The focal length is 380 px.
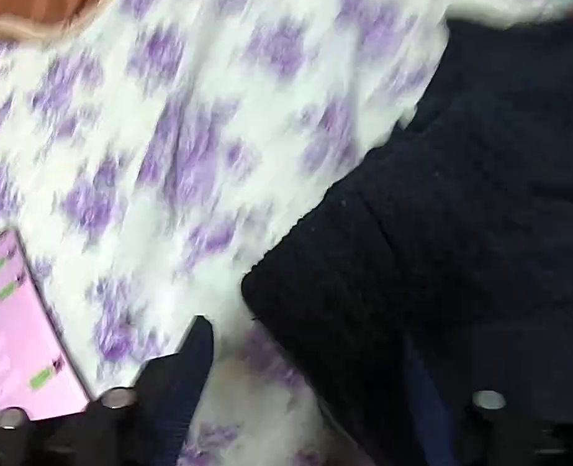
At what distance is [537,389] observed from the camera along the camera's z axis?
12.5cm

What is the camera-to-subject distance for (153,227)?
18.1 cm

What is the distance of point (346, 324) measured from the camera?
0.137m

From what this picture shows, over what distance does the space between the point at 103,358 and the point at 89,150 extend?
0.122 metres

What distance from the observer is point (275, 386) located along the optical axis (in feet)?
0.514

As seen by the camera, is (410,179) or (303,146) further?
(303,146)

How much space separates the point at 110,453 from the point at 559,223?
0.186 metres

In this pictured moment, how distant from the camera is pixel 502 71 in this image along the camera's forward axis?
17.4 cm

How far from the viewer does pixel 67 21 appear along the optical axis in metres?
0.244

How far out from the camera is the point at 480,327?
138 millimetres

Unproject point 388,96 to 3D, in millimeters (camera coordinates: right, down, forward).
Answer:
(55, -75, 196)

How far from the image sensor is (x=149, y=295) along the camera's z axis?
0.174 metres

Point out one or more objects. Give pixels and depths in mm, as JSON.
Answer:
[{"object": "pants", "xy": [541, 221], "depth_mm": 146}]

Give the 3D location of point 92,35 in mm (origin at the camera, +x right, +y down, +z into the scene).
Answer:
(-149, -150, 237)

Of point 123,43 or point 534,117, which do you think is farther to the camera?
point 123,43

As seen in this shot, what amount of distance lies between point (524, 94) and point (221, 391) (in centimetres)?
21.1

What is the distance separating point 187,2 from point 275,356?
0.772 ft

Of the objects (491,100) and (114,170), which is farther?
(114,170)
